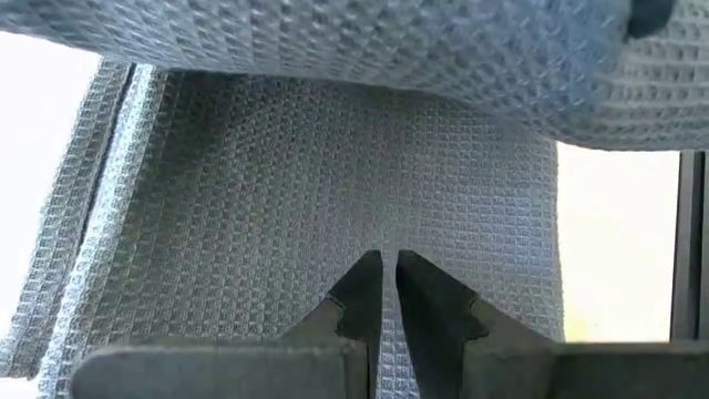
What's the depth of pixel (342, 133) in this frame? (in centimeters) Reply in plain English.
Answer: Pixel (342, 133) has a depth from the camera of 13.6 centimeters.
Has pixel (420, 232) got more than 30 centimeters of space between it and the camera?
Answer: Nope
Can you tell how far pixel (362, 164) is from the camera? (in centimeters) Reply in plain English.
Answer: The distance from the camera to pixel (362, 164) is 13.5 centimeters.
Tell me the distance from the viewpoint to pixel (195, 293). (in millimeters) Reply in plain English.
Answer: The distance between the lens and pixel (195, 293) is 115 millimeters.
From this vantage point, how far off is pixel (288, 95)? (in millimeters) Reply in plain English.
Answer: The camera is separated from pixel (288, 95) by 135 millimeters.
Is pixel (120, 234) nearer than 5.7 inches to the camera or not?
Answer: Yep
